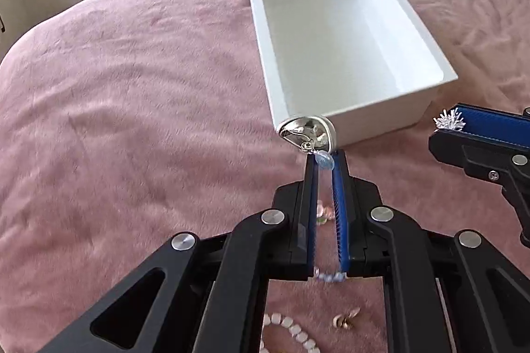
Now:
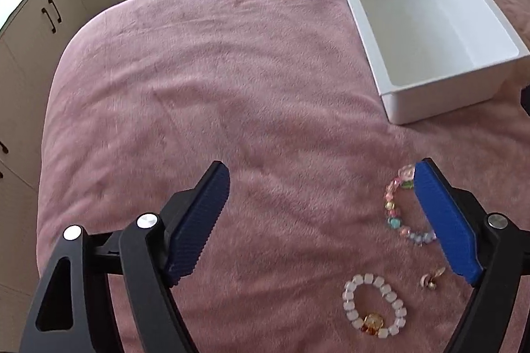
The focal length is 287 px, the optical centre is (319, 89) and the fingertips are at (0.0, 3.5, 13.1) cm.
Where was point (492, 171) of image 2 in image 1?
[414, 203]
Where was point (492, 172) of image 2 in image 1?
[414, 204]
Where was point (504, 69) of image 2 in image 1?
[427, 94]
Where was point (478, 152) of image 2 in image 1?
[398, 183]
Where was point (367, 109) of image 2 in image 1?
[274, 138]
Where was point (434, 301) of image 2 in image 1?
[350, 341]
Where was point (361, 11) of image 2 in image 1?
[266, 30]
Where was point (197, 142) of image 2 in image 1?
[106, 172]
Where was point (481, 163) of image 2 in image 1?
[401, 195]
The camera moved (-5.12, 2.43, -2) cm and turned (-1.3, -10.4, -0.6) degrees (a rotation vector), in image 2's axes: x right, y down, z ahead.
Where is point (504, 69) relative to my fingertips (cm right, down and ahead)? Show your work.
In image 1: (427, 94)
Lens distortion: too large to triangulate
Estimated depth ≈ 27.0 cm
Right of the camera ≈ 20.7 cm
Down from the camera ≈ -2.2 cm
From the fingertips = (right, down, depth) - fingertips = (20.7, -2.2, 27.0) - (0.0, 3.5, 13.1) = (20.7, -5.7, 13.9) cm
If I closed now, would that point be between the fingertips? no
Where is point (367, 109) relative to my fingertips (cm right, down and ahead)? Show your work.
In image 1: (274, 138)
Lens distortion: small
Corrected for the turn = (274, 138) rotated by (1.3, 10.4, 0.6) degrees = (326, 131)
Disparity in x = 326 - 367 = -41 px
Pixels from centre = 326 - 319 = 7 px
Depth = (focal length · move right - pixels from centre · move ahead) / disparity = (287 · (-5.12) - 7 · (-2)) / (-41) = (-1469.44 - (-14)) / (-41) = -1455.44 / (-41) = 35.5 cm
Right of the camera = (x - centre x) · depth / focal length = (367 - 319) · 35.5 / 287 = 5.9 cm
Down from the camera = (y - centre y) · depth / focal length = (109 - 89) · 35.5 / 287 = 2.5 cm
From the fingertips = (right, down, depth) - fingertips = (5.9, 2.5, 35.5) - (0.0, 3.5, 13.1) = (5.9, -1.0, 22.4) cm
If I closed now, would that point be between the fingertips? no
